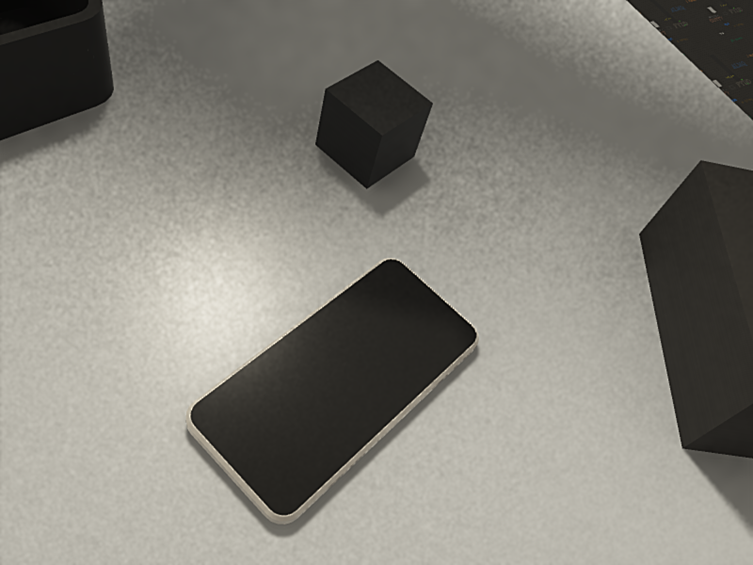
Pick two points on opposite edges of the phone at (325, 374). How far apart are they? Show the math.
Actual size ≈ 7.0 cm
Opposite edges: (285, 332), (383, 435)
Size in the image = √((383 - 285)² + (435 - 332)²) = 142 px
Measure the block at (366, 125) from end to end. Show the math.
Actual size ≈ 6.3 cm
Opposite edges: (336, 161), (405, 81)
Size in the image = √((405 - 336)² + (161 - 81)²) = 106 px
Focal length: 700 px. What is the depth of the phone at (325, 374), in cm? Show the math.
Depth = focal length × actual size / size in the image = 700 × 7.0 / 142 = 34.5 cm
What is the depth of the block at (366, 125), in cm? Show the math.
Depth = focal length × actual size / size in the image = 700 × 6.3 / 106 = 41.6 cm
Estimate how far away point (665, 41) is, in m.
0.583
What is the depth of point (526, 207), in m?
0.443
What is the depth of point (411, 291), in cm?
37.8
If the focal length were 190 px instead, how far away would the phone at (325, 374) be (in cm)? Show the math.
Depth = focal length × actual size / size in the image = 190 × 7.0 / 142 = 9.4 cm
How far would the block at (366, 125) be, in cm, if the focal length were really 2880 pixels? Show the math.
Depth = focal length × actual size / size in the image = 2880 × 6.3 / 106 = 171.2 cm
